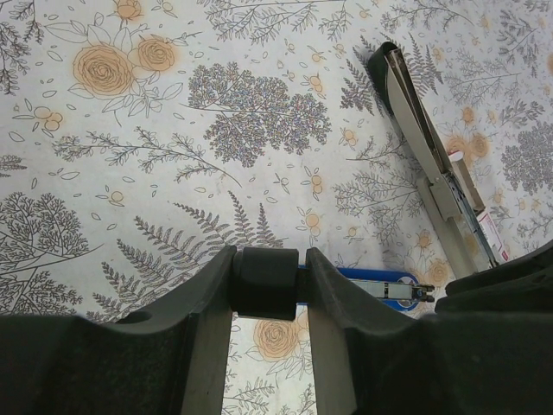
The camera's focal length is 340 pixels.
(1) is the camera less than 5cm away from pixel (323,399)
Solution: No.
(2) Depth of pixel (516,165) from the viewer? (in cm)
Solution: 42.7
(3) What's the distance to the open beige-and-black stapler at (414,112) from the camera position? (in cm)
Solution: 32.6
(4) Distance of pixel (292,351) from the lens? (in cm)
Solution: 27.2
(5) How much extra distance from the camera does pixel (121,147) have compared with pixel (330,345)? (in cm)
Solution: 15.5
(6) Can you tell me which is farther away, pixel (138,109) or pixel (286,291)?
Solution: pixel (138,109)
(7) Using depth, how far is the open beige-and-black stapler at (414,112) from pixel (323,399)? (in cm)
Solution: 30.0
